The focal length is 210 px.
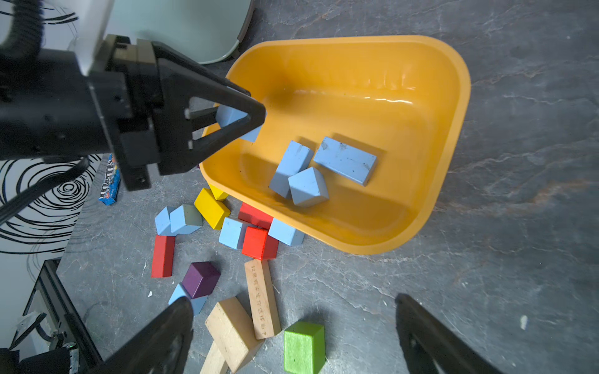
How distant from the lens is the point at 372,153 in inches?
8.62

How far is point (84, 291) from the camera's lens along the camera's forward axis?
16.82 inches

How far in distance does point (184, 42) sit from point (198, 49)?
0.02m

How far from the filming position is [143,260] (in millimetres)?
361

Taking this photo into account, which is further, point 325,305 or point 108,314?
point 108,314

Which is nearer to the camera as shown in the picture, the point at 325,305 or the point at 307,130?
the point at 325,305

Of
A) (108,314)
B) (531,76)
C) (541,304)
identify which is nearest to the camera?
(541,304)

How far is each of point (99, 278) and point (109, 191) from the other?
0.16 m

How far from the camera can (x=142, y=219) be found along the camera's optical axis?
0.39 meters

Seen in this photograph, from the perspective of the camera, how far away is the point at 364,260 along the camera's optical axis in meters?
0.20

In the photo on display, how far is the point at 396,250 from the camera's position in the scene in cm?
19.3

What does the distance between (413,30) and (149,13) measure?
35.1 cm

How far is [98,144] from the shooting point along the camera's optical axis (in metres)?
0.13

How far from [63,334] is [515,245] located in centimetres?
69.6

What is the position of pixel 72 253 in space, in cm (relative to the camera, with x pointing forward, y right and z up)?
(48.9, -51.5, -14.8)

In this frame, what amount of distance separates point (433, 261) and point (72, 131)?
26.6 centimetres

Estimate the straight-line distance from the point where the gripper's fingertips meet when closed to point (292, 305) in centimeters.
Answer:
14.9

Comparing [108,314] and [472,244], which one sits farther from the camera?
[108,314]

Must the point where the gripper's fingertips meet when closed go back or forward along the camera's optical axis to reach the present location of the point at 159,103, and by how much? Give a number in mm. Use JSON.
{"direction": "forward", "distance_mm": 26}

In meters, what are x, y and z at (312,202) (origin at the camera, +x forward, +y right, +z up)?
(0.221, 0.021, -0.016)

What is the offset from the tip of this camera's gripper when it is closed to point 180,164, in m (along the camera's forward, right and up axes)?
(0.044, -0.075, 0.064)

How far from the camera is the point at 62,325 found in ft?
1.36

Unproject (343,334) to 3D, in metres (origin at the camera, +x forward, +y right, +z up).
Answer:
(0.198, 0.048, -0.132)

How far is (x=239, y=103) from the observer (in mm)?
154

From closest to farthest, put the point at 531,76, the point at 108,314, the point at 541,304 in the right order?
the point at 541,304 → the point at 531,76 → the point at 108,314

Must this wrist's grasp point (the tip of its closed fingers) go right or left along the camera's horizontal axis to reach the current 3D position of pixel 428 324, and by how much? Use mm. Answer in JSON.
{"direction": "right", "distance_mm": 47}
